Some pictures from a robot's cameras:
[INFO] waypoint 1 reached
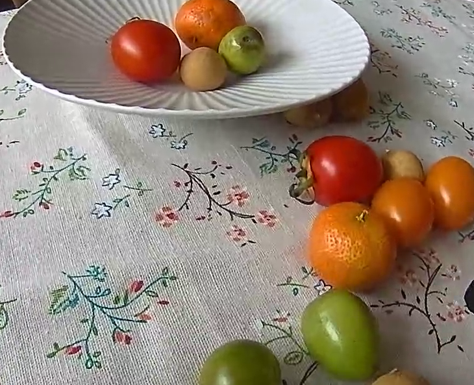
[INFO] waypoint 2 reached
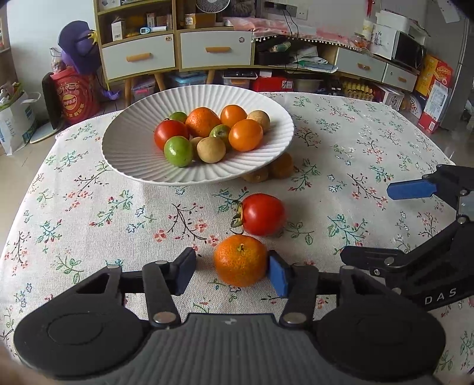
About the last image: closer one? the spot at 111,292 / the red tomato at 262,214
The spot at 111,292.
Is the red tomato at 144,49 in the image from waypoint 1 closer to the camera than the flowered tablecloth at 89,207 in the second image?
No.
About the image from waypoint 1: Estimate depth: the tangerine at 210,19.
10.9 in.
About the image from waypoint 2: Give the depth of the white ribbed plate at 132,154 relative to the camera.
8.1 in.
